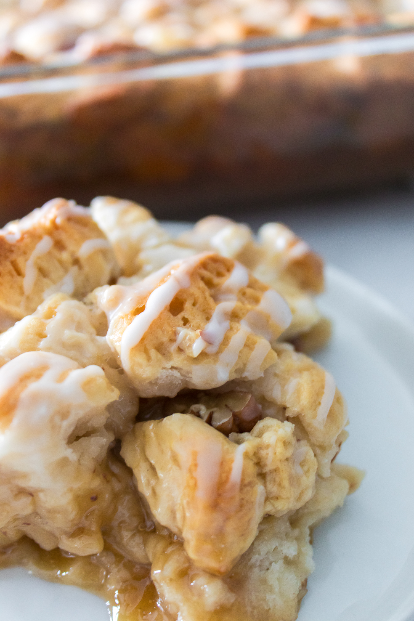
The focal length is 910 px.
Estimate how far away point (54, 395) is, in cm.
17.5
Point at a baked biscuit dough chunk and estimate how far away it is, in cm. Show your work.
Location: (192, 325)
Edge pixels: (106, 336), (289, 314)
Apparent size = √((289 − 106)² + (336 − 314)²) = 184 px
True size ≈ 3.9 cm
Depth = focal length × true size ÷ apparent size = 910 × 3.9 ÷ 184 = 19.3 cm
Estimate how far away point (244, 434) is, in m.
0.19
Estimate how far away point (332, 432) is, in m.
0.19
